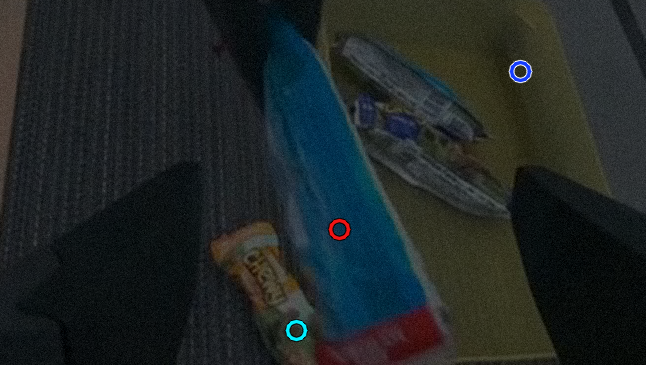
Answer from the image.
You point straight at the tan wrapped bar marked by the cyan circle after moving 1.2 cm left and 18.6 cm down.
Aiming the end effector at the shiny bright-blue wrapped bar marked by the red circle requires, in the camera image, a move down.
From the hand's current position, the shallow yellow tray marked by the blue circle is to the right.
